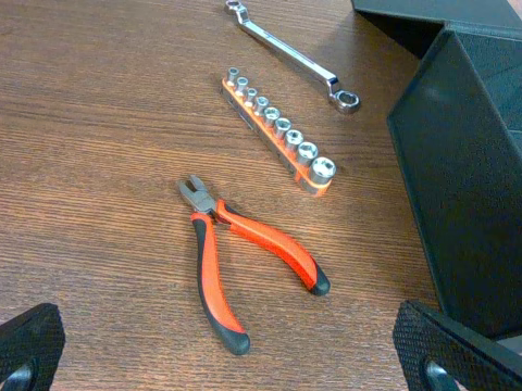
A point one quarter of the way from the pliers located at 212,210 toward the silver wrench located at 343,98 lies on which side of the pliers located at 212,210, left or right?
A. left B. right
B
True or false: from the camera, it is false that the silver wrench located at 343,98 is left of the pliers located at 212,210?
A. true B. false
A
